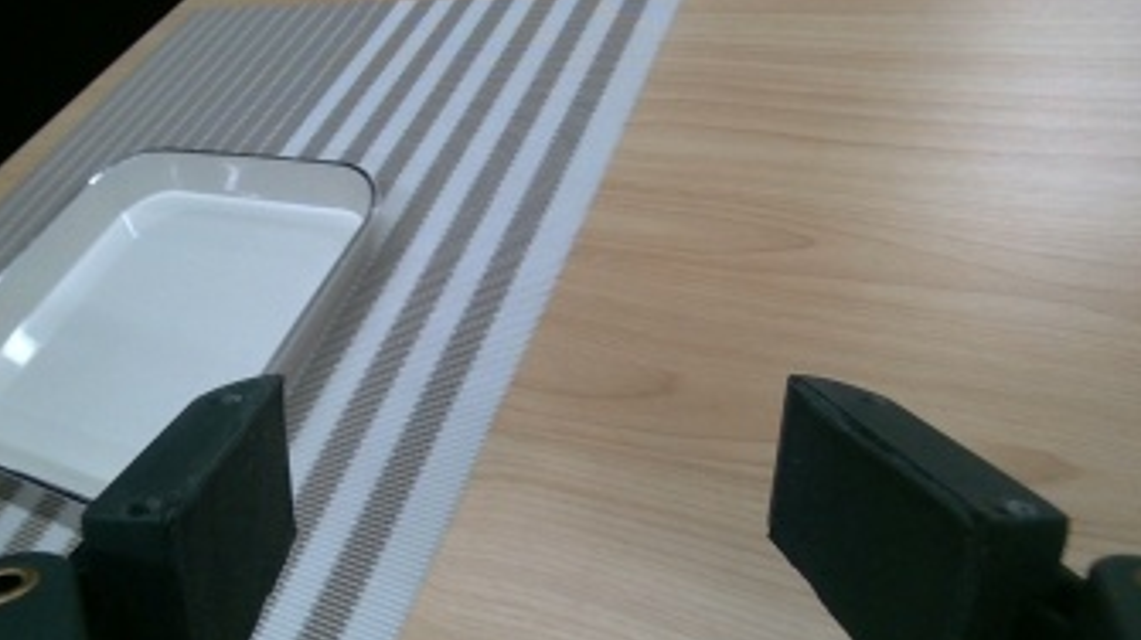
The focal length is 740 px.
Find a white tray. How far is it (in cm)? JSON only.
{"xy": [168, 294], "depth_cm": 28.9}
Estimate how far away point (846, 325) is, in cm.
20.5
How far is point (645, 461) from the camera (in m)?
0.196
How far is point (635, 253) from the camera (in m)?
0.241
